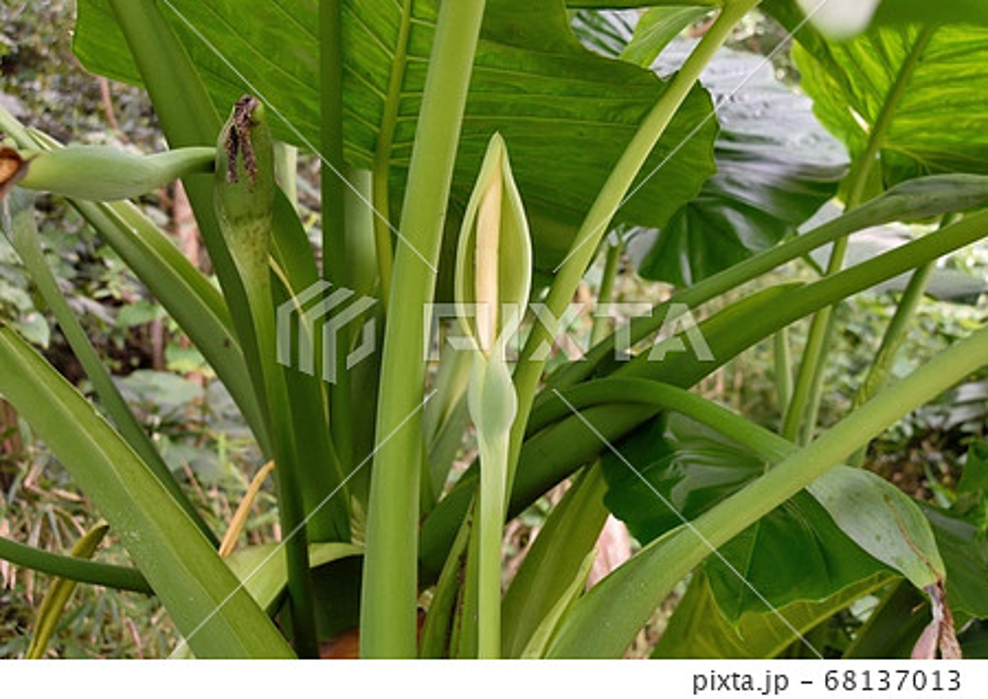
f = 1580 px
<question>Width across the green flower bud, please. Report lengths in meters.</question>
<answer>approx. 0.05 m</answer>
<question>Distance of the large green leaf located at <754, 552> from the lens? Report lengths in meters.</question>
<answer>approx. 1.25 m</answer>
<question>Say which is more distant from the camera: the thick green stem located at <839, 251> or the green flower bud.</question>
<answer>the thick green stem</answer>
